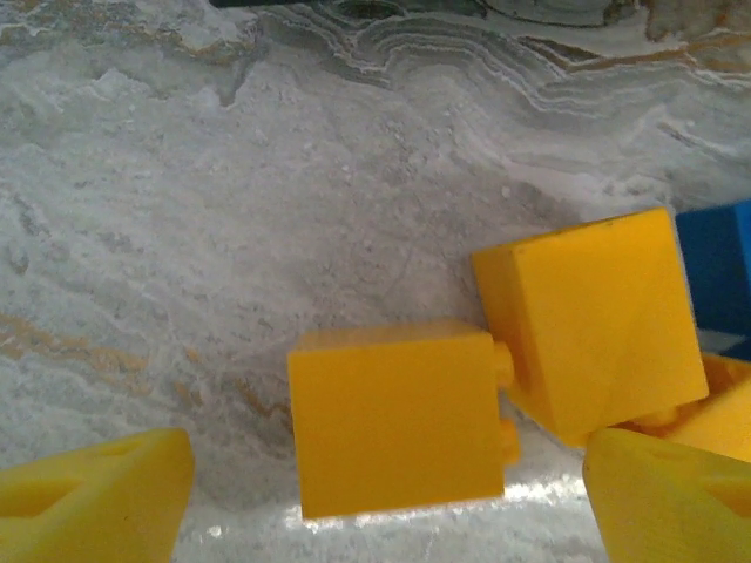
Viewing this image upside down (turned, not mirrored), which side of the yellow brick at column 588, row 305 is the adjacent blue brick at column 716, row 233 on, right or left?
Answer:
left
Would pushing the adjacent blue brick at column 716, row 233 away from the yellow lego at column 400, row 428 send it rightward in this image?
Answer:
yes
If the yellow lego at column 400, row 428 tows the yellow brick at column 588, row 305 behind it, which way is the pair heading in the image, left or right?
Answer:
left
